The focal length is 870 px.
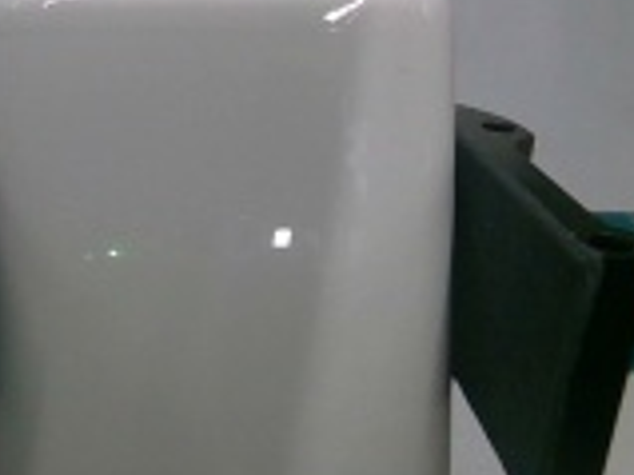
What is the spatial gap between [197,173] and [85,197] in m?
0.012

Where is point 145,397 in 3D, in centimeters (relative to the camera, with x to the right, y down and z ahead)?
(-1.7, 1.6, 8.8)

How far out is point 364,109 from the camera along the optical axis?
0.295 ft

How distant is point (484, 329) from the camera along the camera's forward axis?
0.298ft

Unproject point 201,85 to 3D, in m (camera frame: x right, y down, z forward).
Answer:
(-0.012, -0.015, 0.087)

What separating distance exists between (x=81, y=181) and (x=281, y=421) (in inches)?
1.24

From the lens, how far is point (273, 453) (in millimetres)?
91

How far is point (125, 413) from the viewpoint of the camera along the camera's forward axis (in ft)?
0.288

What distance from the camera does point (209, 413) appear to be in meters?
0.089

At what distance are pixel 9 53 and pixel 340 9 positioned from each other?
3.4 centimetres

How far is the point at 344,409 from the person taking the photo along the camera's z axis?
92 mm

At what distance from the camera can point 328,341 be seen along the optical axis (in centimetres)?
9.0

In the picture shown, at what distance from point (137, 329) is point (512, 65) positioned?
0.726ft

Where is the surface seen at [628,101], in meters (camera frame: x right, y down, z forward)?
(0.092, -0.042, 0.285)

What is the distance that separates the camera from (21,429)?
0.286 feet

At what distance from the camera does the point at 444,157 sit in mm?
93

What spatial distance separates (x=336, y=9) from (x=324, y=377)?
0.121ft
